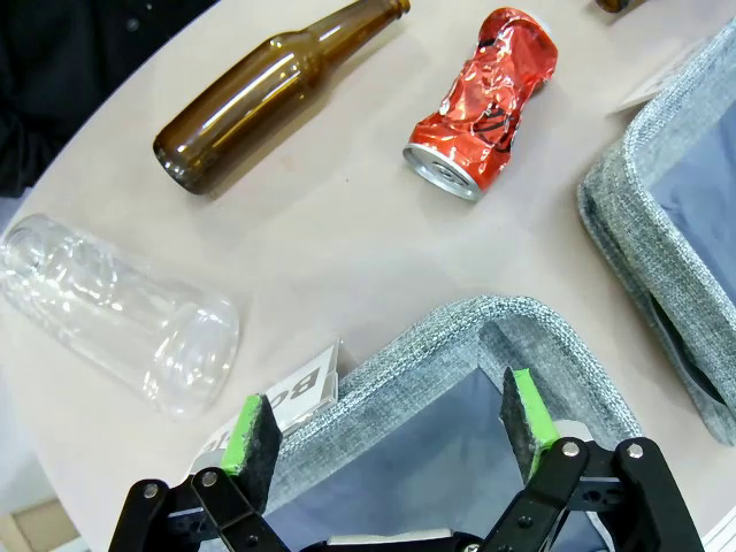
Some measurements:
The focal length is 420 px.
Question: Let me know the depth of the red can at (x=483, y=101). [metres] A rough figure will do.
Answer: 0.21 metres

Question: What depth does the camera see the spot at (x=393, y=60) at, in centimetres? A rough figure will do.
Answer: 27 centimetres

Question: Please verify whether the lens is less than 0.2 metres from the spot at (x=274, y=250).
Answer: no

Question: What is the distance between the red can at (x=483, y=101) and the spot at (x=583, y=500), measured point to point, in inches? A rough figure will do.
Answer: 8 inches

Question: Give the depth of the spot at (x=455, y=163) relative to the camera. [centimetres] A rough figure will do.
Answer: 20 centimetres

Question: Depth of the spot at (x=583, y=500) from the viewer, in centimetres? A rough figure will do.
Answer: 9 centimetres

